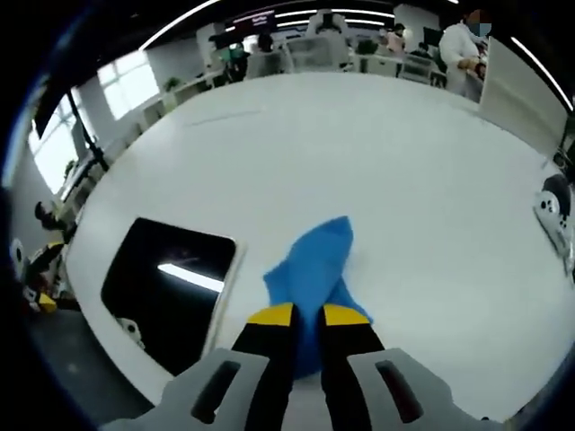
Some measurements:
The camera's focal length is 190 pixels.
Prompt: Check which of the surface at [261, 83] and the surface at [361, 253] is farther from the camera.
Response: the surface at [261, 83]

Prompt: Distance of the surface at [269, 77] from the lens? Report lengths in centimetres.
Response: 78.7 cm

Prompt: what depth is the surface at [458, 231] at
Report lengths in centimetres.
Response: 15.9 cm

